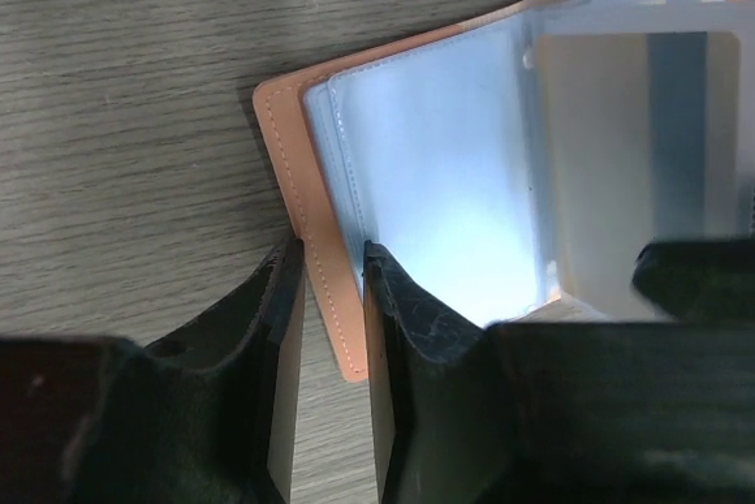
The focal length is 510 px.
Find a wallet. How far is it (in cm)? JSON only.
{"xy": [508, 146], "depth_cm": 15.1}
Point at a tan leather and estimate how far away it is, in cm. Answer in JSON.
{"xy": [277, 99], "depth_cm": 13.4}
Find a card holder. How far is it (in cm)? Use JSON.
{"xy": [344, 120], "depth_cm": 13.8}
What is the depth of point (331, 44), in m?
0.136
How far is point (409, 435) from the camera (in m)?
0.061
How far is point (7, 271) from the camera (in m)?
0.133
